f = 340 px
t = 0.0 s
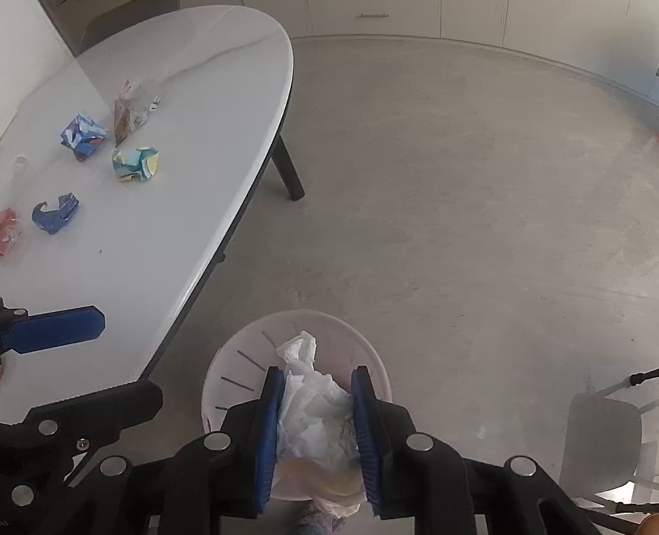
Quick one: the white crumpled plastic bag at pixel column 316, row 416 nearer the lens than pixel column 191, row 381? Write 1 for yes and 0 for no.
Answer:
1
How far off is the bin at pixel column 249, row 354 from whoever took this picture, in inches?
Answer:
around 19.4 inches
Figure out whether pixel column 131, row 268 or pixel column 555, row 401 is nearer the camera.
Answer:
pixel column 131, row 268
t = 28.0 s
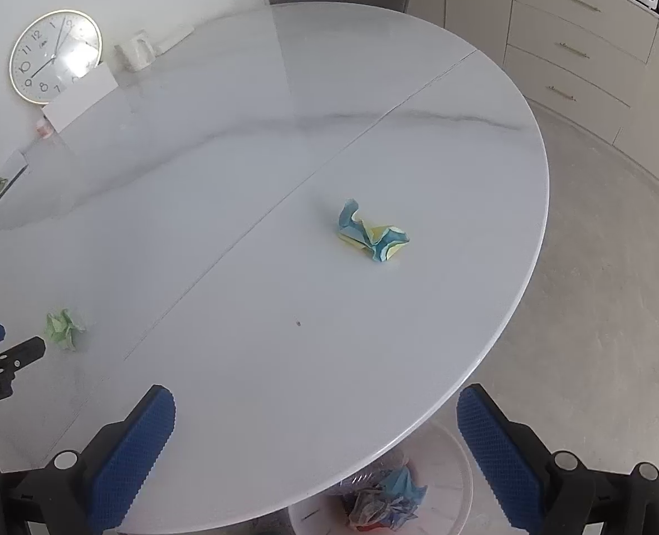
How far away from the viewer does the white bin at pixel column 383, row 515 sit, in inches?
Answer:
around 18.1 inches
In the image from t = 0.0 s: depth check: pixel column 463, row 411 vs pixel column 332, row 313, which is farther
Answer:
pixel column 332, row 313
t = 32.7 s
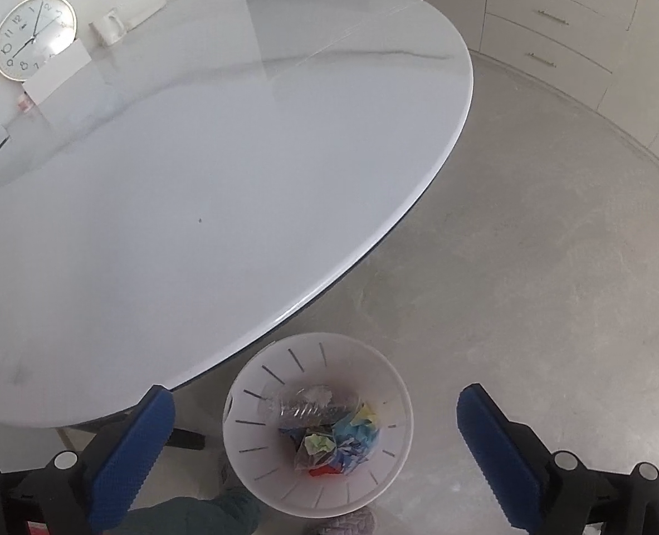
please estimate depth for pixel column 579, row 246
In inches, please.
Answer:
around 41.6 inches
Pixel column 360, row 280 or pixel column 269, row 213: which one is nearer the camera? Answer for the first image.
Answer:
pixel column 360, row 280
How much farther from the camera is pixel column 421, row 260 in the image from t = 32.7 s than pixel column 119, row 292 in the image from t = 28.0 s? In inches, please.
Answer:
30.3 inches
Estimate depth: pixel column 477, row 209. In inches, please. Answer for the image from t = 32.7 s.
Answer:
around 45.8 inches
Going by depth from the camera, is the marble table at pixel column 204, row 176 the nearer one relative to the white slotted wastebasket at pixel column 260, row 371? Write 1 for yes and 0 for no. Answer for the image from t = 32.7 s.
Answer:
1
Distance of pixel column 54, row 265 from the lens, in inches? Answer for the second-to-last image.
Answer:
around 13.8 inches
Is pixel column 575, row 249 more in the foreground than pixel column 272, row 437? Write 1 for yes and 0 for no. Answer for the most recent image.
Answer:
0
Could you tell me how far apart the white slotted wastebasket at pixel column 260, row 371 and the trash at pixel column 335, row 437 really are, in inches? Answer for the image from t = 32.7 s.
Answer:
around 7.1 inches
